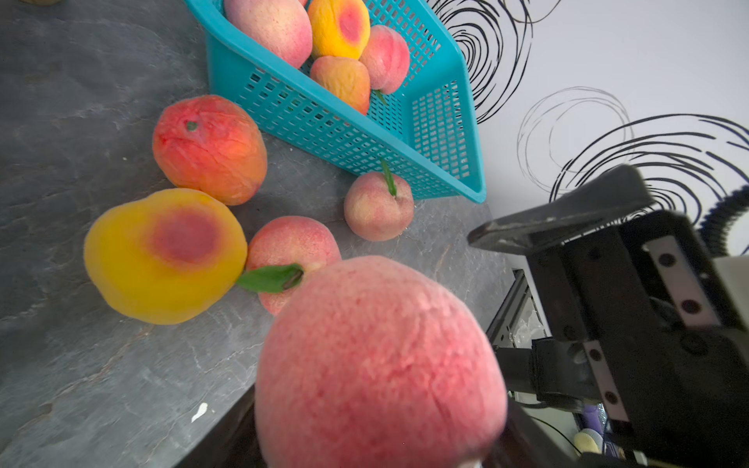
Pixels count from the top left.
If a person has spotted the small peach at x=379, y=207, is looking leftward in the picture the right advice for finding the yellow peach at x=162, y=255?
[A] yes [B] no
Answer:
A
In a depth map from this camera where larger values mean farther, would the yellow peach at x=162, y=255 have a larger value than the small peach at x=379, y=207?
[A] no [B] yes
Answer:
A
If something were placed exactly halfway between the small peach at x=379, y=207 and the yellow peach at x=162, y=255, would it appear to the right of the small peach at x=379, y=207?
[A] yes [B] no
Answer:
B
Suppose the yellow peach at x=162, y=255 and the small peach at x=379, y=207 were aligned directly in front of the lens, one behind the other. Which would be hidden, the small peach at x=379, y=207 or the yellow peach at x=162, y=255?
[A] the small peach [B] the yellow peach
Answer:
A
